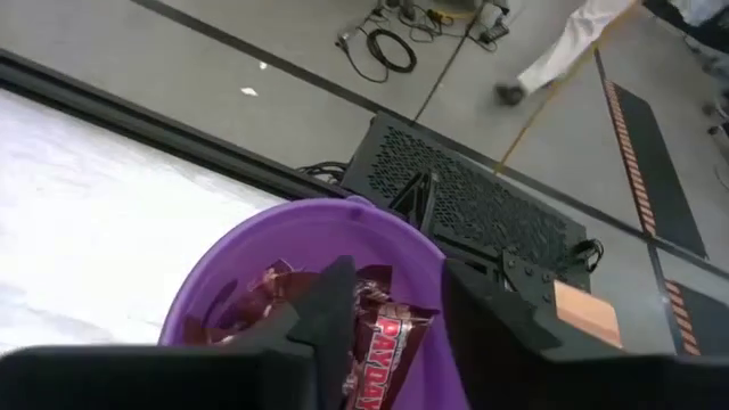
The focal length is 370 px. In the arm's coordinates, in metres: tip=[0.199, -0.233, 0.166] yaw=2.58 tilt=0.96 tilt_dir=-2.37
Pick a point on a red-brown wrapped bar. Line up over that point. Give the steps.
Red-brown wrapped bar: pixel (382, 342)
Spot straight below the gripper: (293, 366)
Gap right in the picture: about 0.026 m
Gap up in the picture: about -0.002 m
Picture right, in the arm's axes = (cos(yaw), sin(yaw)) = (cos(2.58), sin(2.58)) = (-0.846, 0.533)
Picture up, in the arm's axes = (-sin(yaw), cos(yaw)) = (-0.533, -0.846)
Move = gap right * picture right + gap up * picture up = 0.026 * (-0.846, 0.533) + (-0.002) * (-0.533, -0.846) = (-0.021, 0.016) m
Target = tip + move = (0.199, -0.233) + (-0.021, 0.016) = (0.178, -0.217) m
Length of the move = sqrt((-0.021)^2 + 0.016^2) = 0.026 m
Already lined up (within 0.02 m)? 0.026 >= 0.02, so no
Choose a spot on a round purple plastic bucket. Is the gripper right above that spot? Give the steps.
Round purple plastic bucket: pixel (216, 284)
Spot straight below the gripper: (293, 366)
Gap right in the picture: about -0.054 m
Gap up in the picture: about 0.016 m
Picture right, in the arm's axes = (cos(yaw), sin(yaw)) = (cos(2.58), sin(2.58)) = (-0.846, 0.533)
Picture up, in the arm's axes = (-sin(yaw), cos(yaw)) = (-0.533, -0.846)
Move = gap right * picture right + gap up * picture up = -0.054 * (-0.846, 0.533) + 0.016 * (-0.533, -0.846) = (0.037, -0.042) m
Target = tip + move = (0.199, -0.233) + (0.037, -0.042) = (0.236, -0.275) m
Length of the move = sqrt(0.037^2 + (-0.042)^2) = 0.056 m
Lined up (within 0.02 m)? 0.056 >= 0.02, so no
